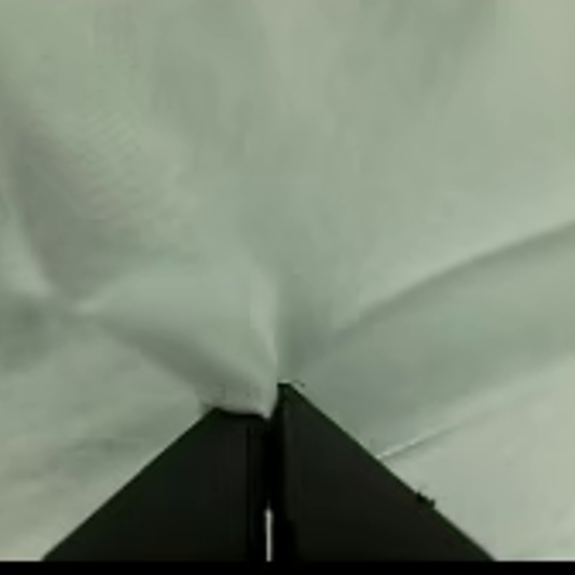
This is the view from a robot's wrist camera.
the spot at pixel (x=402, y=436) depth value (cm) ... 28.8
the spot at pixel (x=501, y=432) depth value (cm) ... 31.5
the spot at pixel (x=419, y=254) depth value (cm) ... 24.7
